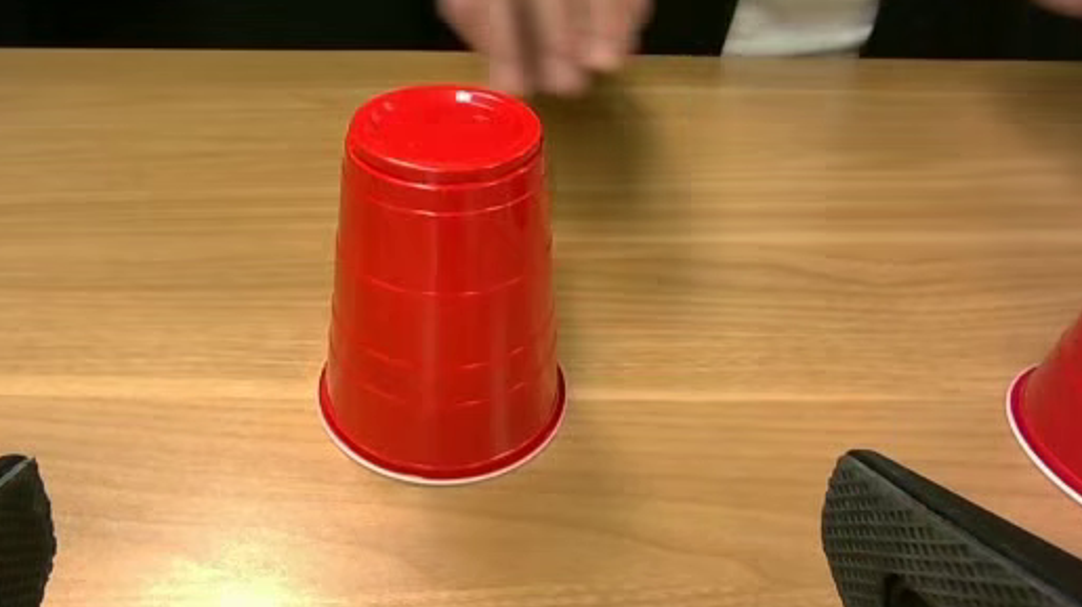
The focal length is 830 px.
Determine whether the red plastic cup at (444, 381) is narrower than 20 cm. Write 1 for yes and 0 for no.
1
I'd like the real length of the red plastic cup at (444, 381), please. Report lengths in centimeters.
About 14 cm
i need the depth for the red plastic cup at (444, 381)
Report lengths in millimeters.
About 267 mm
